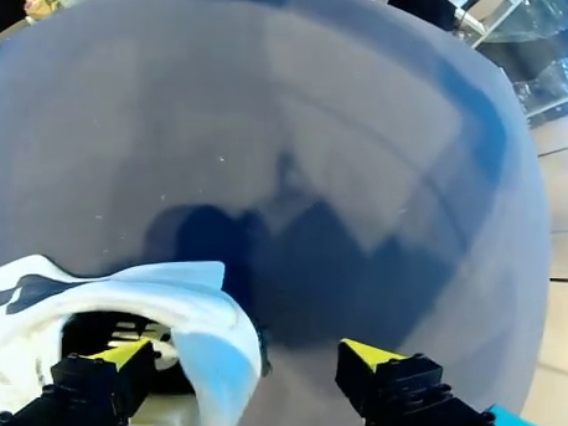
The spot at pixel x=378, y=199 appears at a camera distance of 221 millimeters.
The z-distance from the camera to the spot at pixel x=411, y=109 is 251 millimeters.
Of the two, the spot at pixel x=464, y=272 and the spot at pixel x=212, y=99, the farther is the spot at pixel x=464, y=272.
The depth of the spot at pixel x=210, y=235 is 183 millimeters.
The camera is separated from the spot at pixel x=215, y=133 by 195 millimeters.
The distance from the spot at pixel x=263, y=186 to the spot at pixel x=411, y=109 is 193 millimeters.
